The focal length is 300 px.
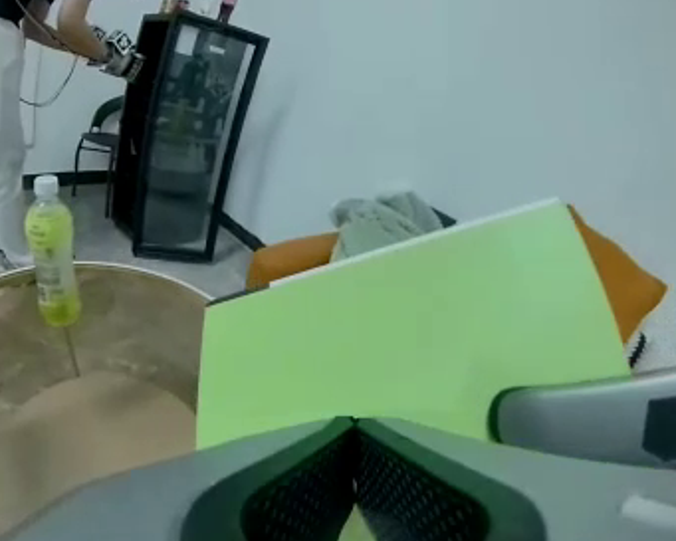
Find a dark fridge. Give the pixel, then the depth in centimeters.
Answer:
(187, 139), 113.0 centimeters

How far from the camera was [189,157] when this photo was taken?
3.848 ft

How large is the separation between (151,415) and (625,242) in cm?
117.3

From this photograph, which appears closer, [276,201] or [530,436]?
[530,436]

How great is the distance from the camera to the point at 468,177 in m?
0.939

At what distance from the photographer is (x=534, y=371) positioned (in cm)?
9.7

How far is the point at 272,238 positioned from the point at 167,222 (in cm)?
51.7

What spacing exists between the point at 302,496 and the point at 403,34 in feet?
4.388

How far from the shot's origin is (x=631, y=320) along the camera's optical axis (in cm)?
57.9

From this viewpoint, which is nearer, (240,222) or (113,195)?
(113,195)

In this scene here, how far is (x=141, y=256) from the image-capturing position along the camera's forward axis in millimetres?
1269

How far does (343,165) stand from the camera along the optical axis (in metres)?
1.217

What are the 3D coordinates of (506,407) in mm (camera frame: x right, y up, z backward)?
(61, -50, -93)

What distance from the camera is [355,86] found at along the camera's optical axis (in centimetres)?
111.5

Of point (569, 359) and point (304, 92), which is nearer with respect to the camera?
point (569, 359)

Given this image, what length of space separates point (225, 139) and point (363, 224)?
2.788 feet

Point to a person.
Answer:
(18, 32)

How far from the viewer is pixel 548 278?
110 mm

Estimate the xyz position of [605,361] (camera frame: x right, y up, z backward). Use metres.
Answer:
(0.100, -0.034, -0.086)
